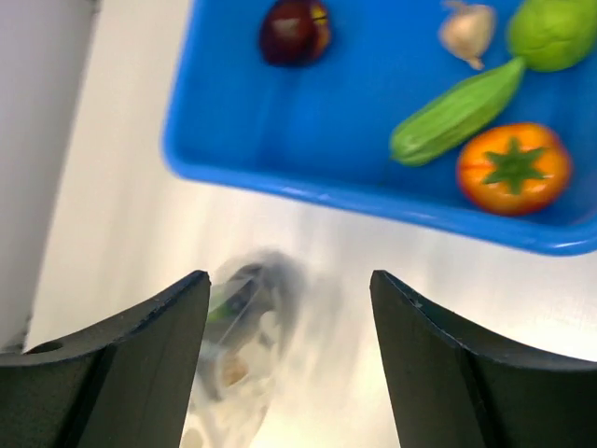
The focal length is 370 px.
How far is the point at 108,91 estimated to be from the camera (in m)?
0.633

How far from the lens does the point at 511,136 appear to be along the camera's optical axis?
0.940 feet

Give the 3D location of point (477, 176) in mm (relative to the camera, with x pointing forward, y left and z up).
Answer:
(297, -146, 41)

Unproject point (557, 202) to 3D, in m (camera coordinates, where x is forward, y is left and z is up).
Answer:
(0.288, -0.206, 0.020)

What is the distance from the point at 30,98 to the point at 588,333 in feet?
2.886

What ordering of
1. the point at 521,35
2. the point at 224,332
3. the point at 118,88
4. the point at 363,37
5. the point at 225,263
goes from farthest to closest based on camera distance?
the point at 118,88, the point at 225,263, the point at 363,37, the point at 224,332, the point at 521,35

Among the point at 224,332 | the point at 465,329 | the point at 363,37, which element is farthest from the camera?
the point at 363,37

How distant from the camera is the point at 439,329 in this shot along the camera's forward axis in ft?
0.284

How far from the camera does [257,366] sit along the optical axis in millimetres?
414

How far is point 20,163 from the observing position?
67.0 centimetres

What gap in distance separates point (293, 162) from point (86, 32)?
57.9cm

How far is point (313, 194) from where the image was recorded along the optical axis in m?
0.297

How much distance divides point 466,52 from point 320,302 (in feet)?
0.969

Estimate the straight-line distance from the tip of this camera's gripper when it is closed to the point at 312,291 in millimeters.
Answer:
282

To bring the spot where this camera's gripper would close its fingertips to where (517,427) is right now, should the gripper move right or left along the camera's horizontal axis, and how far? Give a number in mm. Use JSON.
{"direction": "right", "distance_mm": 38}

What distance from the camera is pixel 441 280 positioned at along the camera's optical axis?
14.28 inches

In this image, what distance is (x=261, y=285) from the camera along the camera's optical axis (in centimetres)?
41.3

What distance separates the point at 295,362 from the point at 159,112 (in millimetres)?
424

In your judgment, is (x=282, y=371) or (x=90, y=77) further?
(x=90, y=77)

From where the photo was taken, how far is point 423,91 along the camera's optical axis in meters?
0.383

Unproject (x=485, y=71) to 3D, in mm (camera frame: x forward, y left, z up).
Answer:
(356, -184, 153)

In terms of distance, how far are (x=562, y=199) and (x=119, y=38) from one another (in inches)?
27.49

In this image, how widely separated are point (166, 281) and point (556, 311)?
46.8 cm

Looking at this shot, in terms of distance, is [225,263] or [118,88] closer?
[225,263]

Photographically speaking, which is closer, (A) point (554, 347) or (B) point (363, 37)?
(A) point (554, 347)

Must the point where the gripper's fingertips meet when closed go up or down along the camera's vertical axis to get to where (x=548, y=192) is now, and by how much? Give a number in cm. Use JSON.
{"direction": "up", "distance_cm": 4.7}

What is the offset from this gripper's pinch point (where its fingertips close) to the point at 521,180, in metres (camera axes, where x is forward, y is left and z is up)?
(0.131, -0.177, 0.056)
